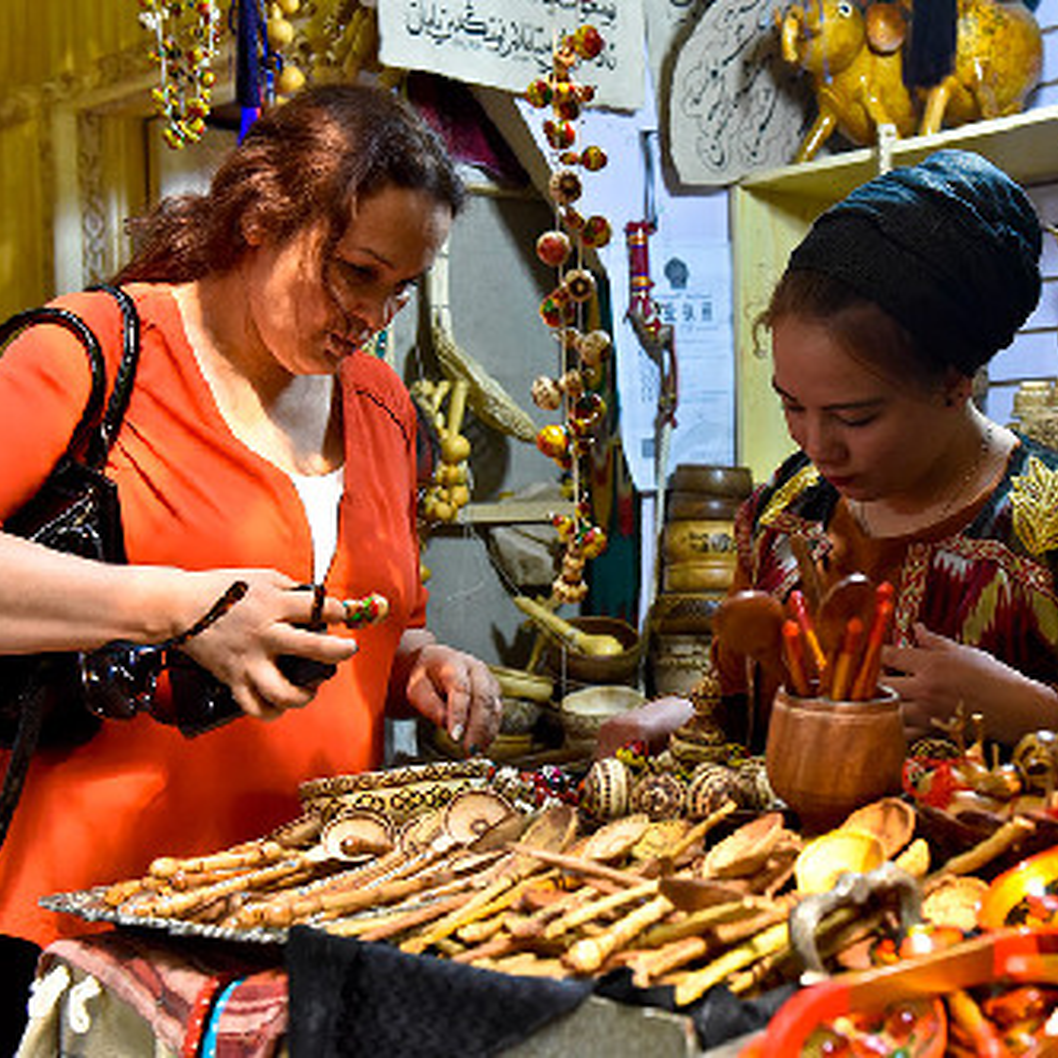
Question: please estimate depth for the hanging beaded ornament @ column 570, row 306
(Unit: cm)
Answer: I'd say 379.5 cm.

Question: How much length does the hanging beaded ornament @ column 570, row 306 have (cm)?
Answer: It's about 85.0 cm long.

